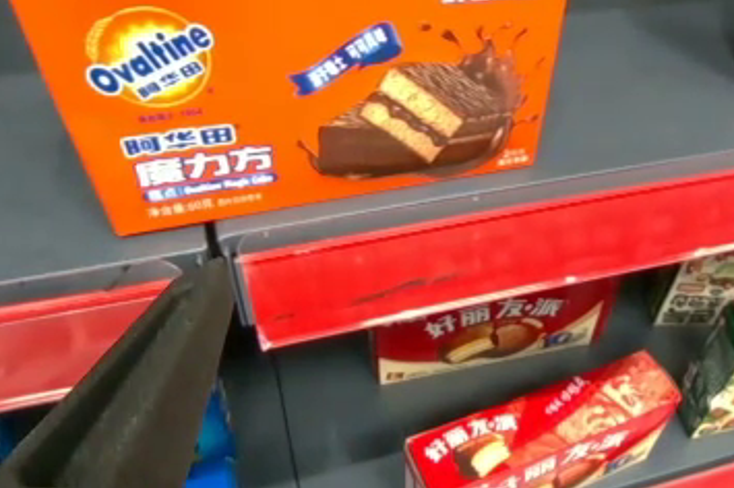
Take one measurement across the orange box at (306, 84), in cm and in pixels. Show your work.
True span ≈ 18.0 cm
Opposite edges: (46, 84), (548, 84)
Span in pixels = 548 - 46 = 502 px
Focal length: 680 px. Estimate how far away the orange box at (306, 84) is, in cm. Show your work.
Depth = focal length · true span / span in pixels = 680 · 18.0 / 502 = 24.4 cm
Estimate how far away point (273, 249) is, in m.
0.281
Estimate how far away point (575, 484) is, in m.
0.633
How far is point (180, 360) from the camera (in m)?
0.097
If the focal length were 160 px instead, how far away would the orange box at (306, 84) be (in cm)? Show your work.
Depth = focal length · true span / span in pixels = 160 · 18.0 / 502 = 5.7 cm
